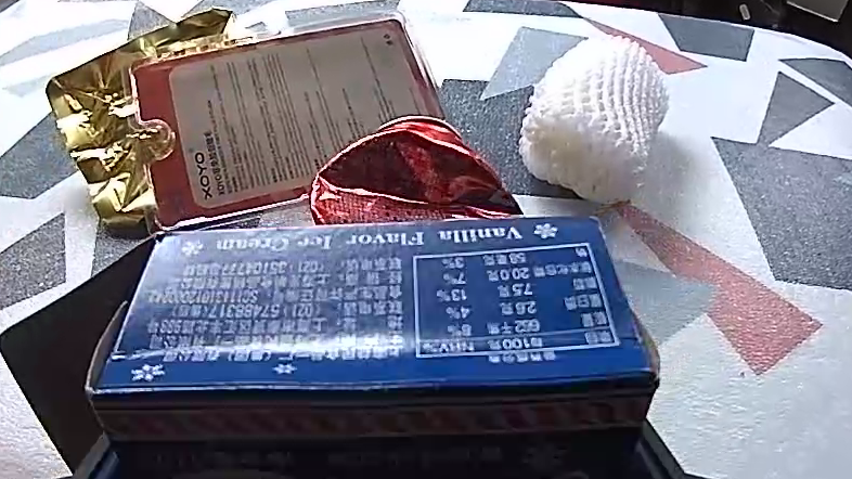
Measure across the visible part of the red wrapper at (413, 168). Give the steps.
Real size ≈ 7.3 cm
Edges: (319, 172), (490, 166)
Apparent size = √((490 − 319)² + (172 − 166)²) = 171 px
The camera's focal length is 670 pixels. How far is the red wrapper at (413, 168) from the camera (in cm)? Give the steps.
Depth = focal length × real size ÷ apparent size = 670 × 7.3 ÷ 171 = 28.6 cm
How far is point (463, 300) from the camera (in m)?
0.099
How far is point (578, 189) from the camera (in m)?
0.316
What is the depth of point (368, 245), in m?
0.110
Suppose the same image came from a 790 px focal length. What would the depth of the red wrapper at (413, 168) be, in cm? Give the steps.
Depth = focal length × real size ÷ apparent size = 790 × 7.3 ÷ 171 = 33.7 cm
